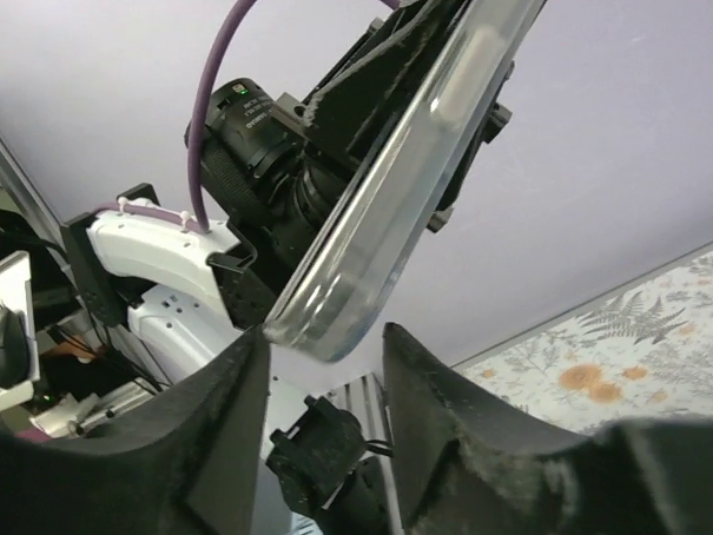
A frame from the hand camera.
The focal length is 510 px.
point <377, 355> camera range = 32.0 in
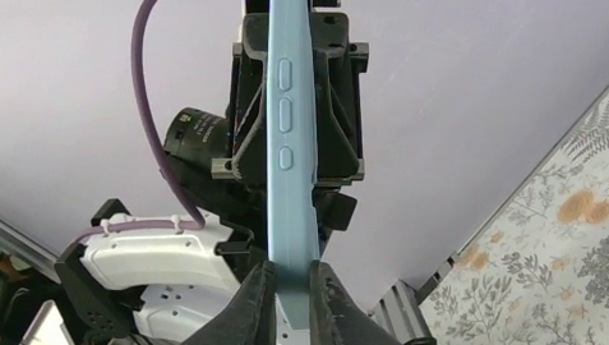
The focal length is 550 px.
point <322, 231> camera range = 16.2 in
